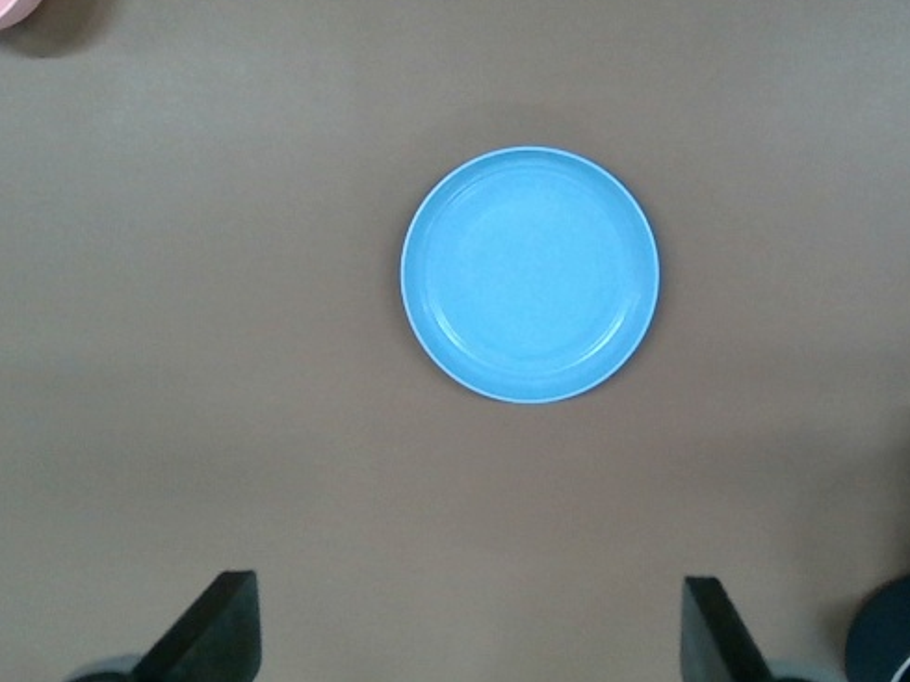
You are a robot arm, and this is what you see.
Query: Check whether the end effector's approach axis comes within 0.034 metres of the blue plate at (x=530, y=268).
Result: No.
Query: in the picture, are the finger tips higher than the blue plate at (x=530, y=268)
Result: No.
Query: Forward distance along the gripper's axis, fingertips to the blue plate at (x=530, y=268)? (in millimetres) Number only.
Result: 410
